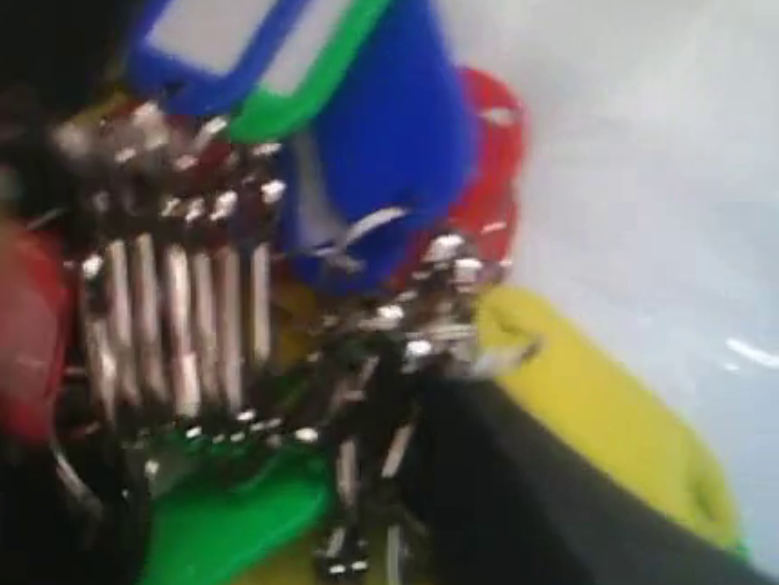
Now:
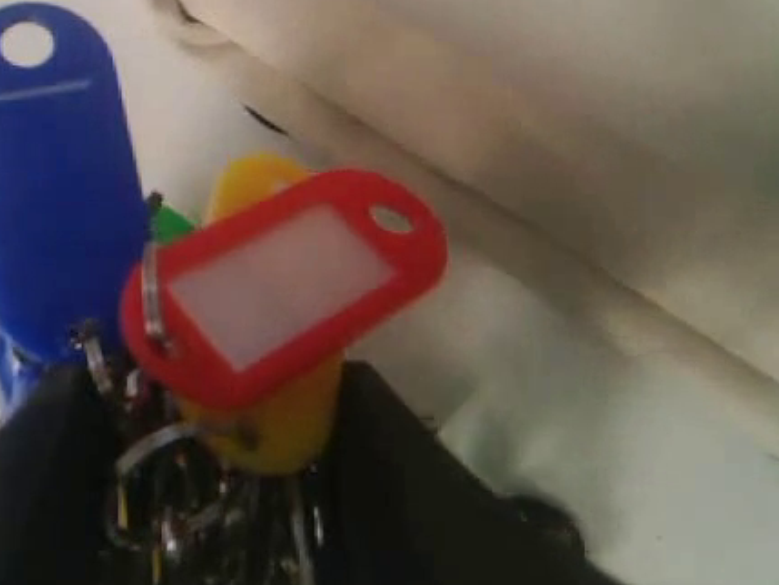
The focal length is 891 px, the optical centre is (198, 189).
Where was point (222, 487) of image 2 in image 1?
on the gripper
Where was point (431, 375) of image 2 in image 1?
out of view
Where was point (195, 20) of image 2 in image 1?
out of view
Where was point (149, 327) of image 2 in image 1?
moved
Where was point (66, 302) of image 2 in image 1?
moved
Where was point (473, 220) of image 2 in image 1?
out of view
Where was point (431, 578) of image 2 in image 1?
on the gripper
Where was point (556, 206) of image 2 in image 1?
out of view
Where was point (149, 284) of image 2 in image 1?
moved
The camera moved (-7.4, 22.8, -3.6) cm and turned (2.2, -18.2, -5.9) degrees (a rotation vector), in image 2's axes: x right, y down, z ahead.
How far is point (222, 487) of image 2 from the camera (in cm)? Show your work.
In image 1: it moves with the camera, so can't triangulate
Estimated depth ≈ 9.2 cm
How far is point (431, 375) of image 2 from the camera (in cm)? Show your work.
In image 1: out of view, so can't triangulate
Estimated depth ≈ 20.0 cm
